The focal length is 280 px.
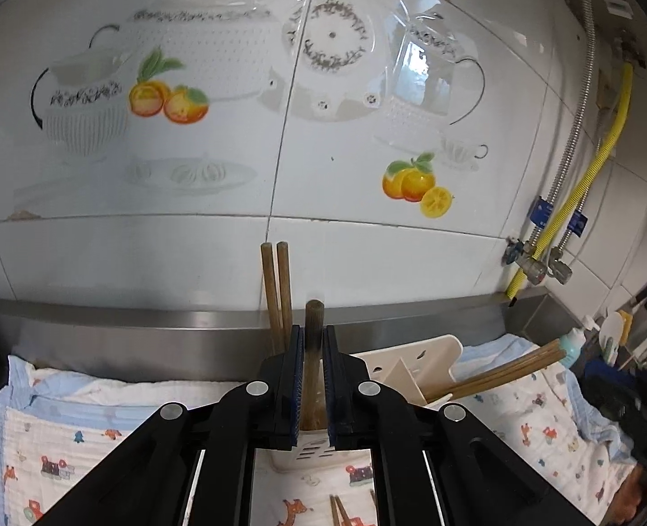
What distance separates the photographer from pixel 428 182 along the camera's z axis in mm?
268

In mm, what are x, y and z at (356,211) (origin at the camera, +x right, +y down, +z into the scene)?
(31, -49, 262)

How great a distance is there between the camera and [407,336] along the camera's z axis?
36.5 centimetres

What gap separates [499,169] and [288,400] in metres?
0.349

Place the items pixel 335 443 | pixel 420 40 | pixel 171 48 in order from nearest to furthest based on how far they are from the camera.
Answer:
pixel 335 443, pixel 171 48, pixel 420 40

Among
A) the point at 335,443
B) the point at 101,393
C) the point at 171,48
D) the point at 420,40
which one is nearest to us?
the point at 335,443

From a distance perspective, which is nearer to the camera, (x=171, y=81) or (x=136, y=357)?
(x=171, y=81)

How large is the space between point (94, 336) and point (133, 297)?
6.8 cm

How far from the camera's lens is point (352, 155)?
0.750ft

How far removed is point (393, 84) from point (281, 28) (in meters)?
0.105

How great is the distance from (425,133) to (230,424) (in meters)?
0.269

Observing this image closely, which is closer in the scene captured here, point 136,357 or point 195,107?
point 195,107

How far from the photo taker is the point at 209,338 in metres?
0.259

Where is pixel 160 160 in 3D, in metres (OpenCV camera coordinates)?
(-0.127, -0.080, 0.179)

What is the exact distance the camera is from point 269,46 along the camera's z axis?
0.513 ft

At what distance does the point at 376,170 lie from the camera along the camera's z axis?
0.243 metres

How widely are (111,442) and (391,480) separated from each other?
33.3cm

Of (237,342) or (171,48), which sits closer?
(171,48)

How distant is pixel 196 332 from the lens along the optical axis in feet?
0.821

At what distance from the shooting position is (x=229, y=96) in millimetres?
171

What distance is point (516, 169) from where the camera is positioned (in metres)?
0.293

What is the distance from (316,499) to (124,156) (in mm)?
371

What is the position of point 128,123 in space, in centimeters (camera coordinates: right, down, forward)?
(-14.7, -10.7, 15.3)
